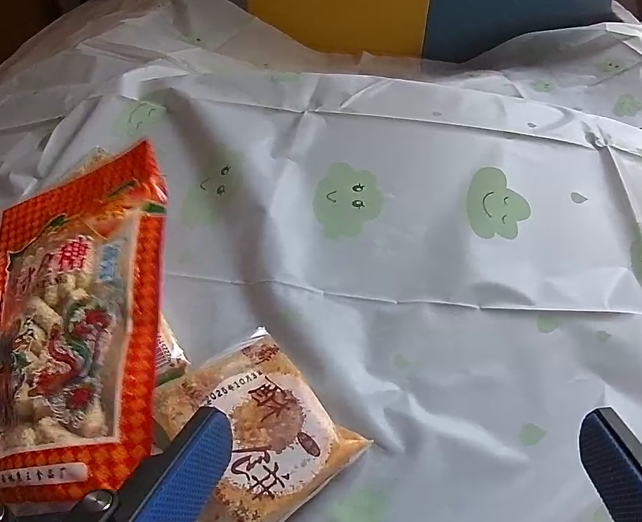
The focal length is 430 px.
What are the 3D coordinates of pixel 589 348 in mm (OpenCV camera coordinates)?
(142, 47, 196)

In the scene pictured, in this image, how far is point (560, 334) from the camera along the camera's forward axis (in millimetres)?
203

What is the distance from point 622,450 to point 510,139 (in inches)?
11.26

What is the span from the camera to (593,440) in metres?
0.083

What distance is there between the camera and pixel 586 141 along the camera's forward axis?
0.302m

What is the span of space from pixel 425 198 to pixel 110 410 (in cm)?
21.6

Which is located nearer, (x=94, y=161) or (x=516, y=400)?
(x=516, y=400)

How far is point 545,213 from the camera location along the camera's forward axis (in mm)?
256

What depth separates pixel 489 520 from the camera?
149mm

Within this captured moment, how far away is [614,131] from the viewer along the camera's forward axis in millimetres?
312

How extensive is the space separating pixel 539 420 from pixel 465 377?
0.139ft

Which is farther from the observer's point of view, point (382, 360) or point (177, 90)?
point (177, 90)

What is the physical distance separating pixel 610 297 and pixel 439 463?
5.73 inches

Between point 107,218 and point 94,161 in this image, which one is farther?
point 94,161

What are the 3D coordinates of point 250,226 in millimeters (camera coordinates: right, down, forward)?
(-42, -20, 256)

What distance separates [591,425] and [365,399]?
119mm

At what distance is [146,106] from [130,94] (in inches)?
1.04

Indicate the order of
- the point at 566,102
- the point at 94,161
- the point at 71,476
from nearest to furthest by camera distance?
1. the point at 71,476
2. the point at 94,161
3. the point at 566,102

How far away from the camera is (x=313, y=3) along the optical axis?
757 millimetres

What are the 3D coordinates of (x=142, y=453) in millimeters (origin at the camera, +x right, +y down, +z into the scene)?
(-65, 65, 131)

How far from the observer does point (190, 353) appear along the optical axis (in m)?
0.210

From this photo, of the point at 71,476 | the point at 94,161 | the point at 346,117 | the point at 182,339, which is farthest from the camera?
the point at 346,117

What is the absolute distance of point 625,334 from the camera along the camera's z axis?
0.197m
